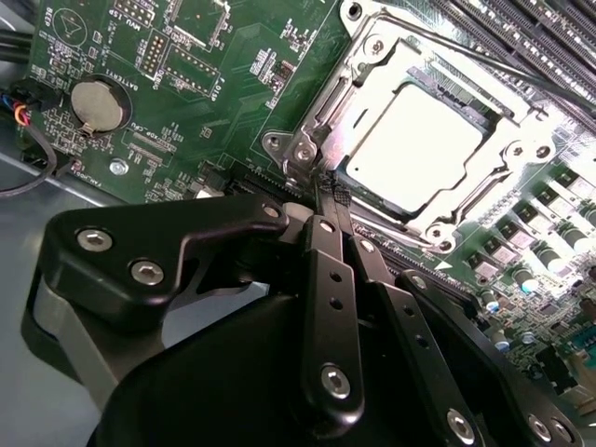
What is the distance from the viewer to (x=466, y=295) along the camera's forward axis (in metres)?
0.186

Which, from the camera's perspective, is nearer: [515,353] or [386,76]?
[386,76]

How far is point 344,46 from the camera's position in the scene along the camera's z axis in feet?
0.433

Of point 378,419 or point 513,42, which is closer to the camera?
point 378,419

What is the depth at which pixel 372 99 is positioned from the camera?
13.4cm

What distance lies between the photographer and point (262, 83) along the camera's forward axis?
140 mm

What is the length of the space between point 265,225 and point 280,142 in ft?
0.191

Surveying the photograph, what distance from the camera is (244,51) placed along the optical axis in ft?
0.441

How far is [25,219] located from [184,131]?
0.070m

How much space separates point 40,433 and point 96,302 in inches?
10.33

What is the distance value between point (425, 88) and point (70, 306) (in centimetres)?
12.8

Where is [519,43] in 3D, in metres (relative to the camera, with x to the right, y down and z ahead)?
(0.077, -0.062, 0.126)

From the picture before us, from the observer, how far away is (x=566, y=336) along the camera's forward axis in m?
0.203

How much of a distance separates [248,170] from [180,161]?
0.030 meters

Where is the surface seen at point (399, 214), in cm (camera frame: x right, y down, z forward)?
(4.5, -0.3, 16.4)

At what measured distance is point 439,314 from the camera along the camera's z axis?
0.103 metres

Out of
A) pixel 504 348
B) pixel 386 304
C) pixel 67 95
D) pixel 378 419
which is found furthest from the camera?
pixel 504 348

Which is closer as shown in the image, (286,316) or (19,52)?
(286,316)

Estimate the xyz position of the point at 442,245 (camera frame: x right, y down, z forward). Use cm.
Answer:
(7.0, 1.1, 17.7)

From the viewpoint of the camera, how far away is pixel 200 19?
0.425 feet

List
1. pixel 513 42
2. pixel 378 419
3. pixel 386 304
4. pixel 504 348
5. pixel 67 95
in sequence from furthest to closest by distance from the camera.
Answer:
pixel 504 348 > pixel 67 95 > pixel 513 42 > pixel 386 304 > pixel 378 419

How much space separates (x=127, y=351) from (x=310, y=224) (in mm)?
65

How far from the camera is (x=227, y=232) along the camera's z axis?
0.094m
